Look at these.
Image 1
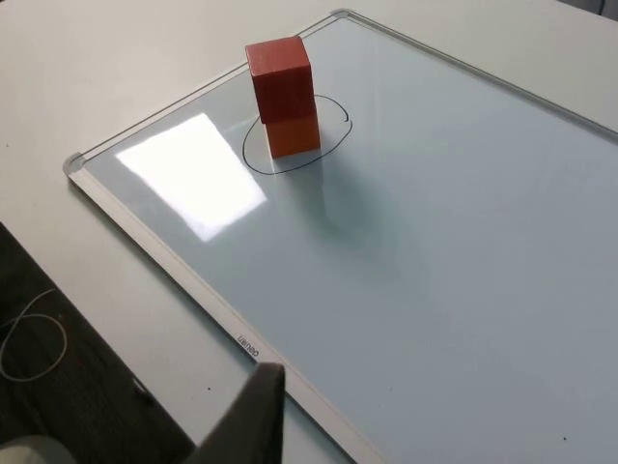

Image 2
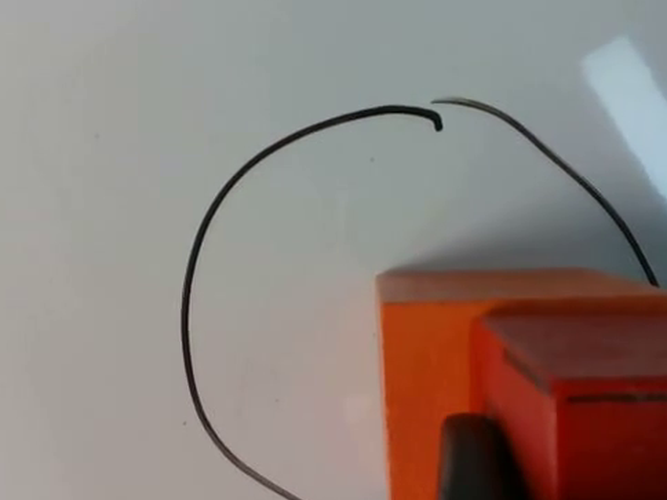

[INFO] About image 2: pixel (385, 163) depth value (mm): 191
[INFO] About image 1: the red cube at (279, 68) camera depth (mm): 483
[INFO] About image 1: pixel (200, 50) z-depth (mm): 710
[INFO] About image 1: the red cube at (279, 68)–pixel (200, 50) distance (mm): 266
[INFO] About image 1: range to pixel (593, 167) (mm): 531
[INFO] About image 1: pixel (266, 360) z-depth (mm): 418
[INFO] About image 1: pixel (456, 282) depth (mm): 455
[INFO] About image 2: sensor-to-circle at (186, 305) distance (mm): 194
